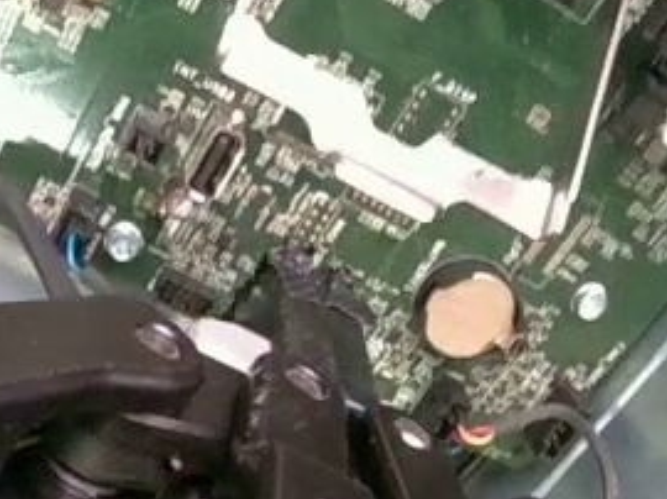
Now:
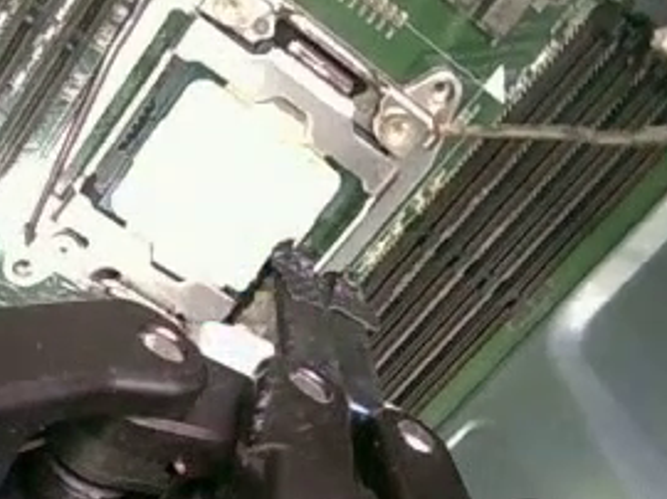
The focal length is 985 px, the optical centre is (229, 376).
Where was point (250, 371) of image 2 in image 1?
moved
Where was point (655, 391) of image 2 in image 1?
out of view
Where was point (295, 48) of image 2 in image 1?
out of view
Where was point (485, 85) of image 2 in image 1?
out of view
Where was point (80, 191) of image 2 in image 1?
out of view
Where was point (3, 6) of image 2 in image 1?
out of view
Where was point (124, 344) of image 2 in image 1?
on the gripper
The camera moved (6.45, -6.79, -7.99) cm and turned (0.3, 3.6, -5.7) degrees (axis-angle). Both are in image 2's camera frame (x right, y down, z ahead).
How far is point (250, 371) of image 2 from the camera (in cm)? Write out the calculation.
Same point in image 1: it moved, so can't triangulate
Depth ~ 13.2 cm
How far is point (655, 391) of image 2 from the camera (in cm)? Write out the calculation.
Same point in image 1: out of view, so can't triangulate
Depth ~ 21.8 cm
